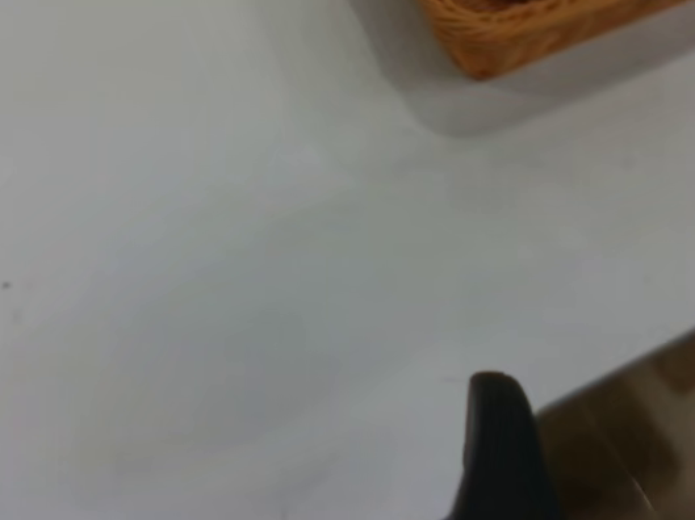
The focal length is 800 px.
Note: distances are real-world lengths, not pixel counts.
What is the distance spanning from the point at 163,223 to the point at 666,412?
1110 mm

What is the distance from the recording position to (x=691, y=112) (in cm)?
49.7

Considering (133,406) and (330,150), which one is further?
(330,150)

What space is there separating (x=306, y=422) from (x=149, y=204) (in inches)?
6.50

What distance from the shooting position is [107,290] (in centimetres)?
46.1

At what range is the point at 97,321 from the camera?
0.453m

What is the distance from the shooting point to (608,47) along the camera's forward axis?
20.49 inches

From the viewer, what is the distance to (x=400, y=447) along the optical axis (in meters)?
0.417

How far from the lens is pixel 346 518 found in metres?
0.403

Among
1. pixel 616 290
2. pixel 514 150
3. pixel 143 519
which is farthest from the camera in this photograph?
pixel 514 150

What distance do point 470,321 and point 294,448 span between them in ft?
0.386

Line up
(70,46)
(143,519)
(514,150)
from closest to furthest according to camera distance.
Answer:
(143,519) → (514,150) → (70,46)

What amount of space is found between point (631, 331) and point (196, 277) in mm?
244

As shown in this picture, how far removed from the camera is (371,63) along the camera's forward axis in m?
0.523

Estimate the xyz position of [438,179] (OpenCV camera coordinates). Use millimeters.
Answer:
(55, -49, 484)

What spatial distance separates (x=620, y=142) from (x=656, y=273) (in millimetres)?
88

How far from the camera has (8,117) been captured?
51.5 centimetres

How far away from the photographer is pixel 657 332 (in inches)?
17.27

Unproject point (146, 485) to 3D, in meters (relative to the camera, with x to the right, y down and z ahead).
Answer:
(-0.102, 0.114, 0.414)

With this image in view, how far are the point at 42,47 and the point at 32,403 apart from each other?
0.243 meters

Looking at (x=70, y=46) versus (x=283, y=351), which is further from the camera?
(x=70, y=46)

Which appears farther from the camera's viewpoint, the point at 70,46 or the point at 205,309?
the point at 70,46

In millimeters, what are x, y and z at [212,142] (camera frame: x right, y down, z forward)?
(-84, -73, 502)
